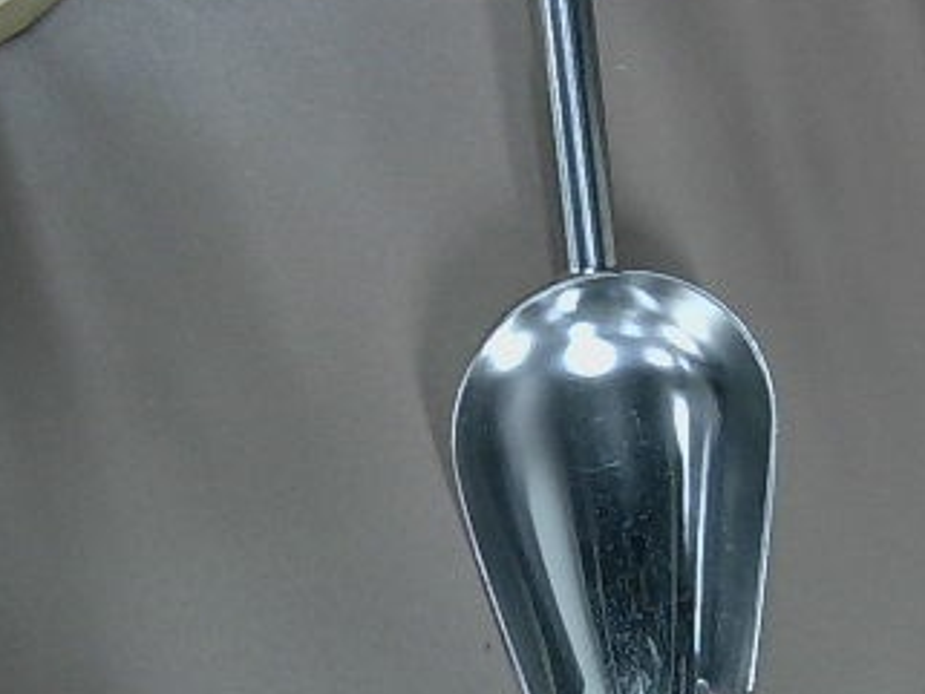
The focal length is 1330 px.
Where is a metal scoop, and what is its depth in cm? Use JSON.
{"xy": [612, 433], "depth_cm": 39.7}
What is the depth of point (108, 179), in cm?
41.0
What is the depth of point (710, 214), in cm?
43.2
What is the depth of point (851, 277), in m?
0.437
